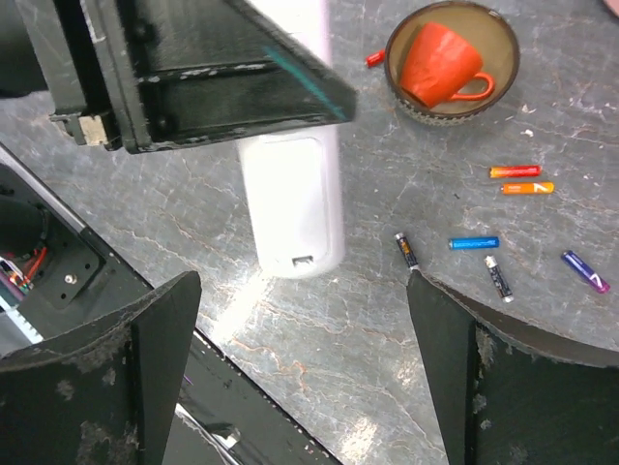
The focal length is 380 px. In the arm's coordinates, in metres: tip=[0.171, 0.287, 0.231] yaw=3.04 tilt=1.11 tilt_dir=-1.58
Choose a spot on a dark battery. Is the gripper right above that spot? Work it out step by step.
Dark battery: at (499, 281)
Going straight down, the gripper lands at: (344, 301)
Offset right in the image ≈ 0.138 m
Offset up in the image ≈ 0.015 m
Image right, in the arm's axes = (cos(yaw), sin(yaw)) = (cos(3.04), sin(3.04)) = (-0.995, 0.101)
Image up, in the arm's axes = (-sin(yaw), cos(yaw)) = (-0.101, -0.995)
Move = offset right * image right + offset up * image up = 0.138 * (-0.995, 0.101) + 0.015 * (-0.101, -0.995) = (-0.139, -0.001) m
Target = tip + move = (0.171, 0.287) + (-0.139, -0.001) = (0.032, 0.286) m
Distance to move = sqrt((-0.139)^2 + (-0.001)^2) = 0.139 m
Lined up (within 0.02 m)? 0.139 >= 0.02, so no
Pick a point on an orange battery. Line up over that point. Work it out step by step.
Orange battery: at (510, 188)
Going straight down, the gripper lands at: (344, 301)
Offset right in the image ≈ 0.156 m
Offset up in the image ≈ 0.098 m
Image right, in the arm's axes = (cos(yaw), sin(yaw)) = (cos(3.04), sin(3.04)) = (-0.995, 0.101)
Image up, in the arm's axes = (-sin(yaw), cos(yaw)) = (-0.101, -0.995)
Move = offset right * image right + offset up * image up = 0.156 * (-0.995, 0.101) + 0.098 * (-0.101, -0.995) = (-0.165, -0.082) m
Target = tip + move = (0.171, 0.287) + (-0.165, -0.082) = (0.006, 0.205) m
Distance to move = sqrt((-0.165)^2 + (-0.082)^2) = 0.184 m
Lined up to begin with (within 0.02 m)? 0.184 >= 0.02, so no
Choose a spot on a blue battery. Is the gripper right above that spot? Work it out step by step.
Blue battery: at (460, 242)
Going straight down, the gripper lands at: (344, 301)
Offset right in the image ≈ 0.107 m
Offset up in the image ≈ 0.050 m
Image right, in the arm's axes = (cos(yaw), sin(yaw)) = (cos(3.04), sin(3.04)) = (-0.995, 0.101)
Image up, in the arm's axes = (-sin(yaw), cos(yaw)) = (-0.101, -0.995)
Move = offset right * image right + offset up * image up = 0.107 * (-0.995, 0.101) + 0.050 * (-0.101, -0.995) = (-0.112, -0.039) m
Target = tip + move = (0.171, 0.287) + (-0.112, -0.039) = (0.059, 0.248) m
Distance to move = sqrt((-0.112)^2 + (-0.039)^2) = 0.119 m
Lined up (within 0.02 m)? 0.119 >= 0.02, so no
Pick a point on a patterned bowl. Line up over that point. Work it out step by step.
Patterned bowl: at (478, 23)
Going straight down, the gripper lands at: (344, 301)
Offset right in the image ≈ 0.131 m
Offset up in the image ≈ 0.237 m
Image right, in the arm's axes = (cos(yaw), sin(yaw)) = (cos(3.04), sin(3.04)) = (-0.995, 0.101)
Image up, in the arm's axes = (-sin(yaw), cos(yaw)) = (-0.101, -0.995)
Move = offset right * image right + offset up * image up = 0.131 * (-0.995, 0.101) + 0.237 * (-0.101, -0.995) = (-0.154, -0.223) m
Target = tip + move = (0.171, 0.287) + (-0.154, -0.223) = (0.017, 0.064) m
Distance to move = sqrt((-0.154)^2 + (-0.223)^2) = 0.271 m
Lined up to begin with (within 0.02 m)? 0.271 >= 0.02, so no
